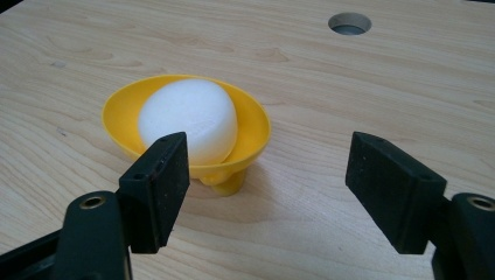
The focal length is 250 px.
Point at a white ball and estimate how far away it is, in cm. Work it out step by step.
Location: (189, 107)
Edges: (138, 122), (236, 122)
Span in pixels = 236 - 138 = 98 px
True span ≈ 6.4 cm
Distance = focal length × true span / span in pixels = 250 × 6.4 / 98 = 16.3 cm
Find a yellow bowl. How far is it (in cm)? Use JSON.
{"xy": [222, 176], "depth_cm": 15.7}
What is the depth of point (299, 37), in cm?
30.2
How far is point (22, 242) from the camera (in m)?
0.19
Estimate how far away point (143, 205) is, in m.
0.07
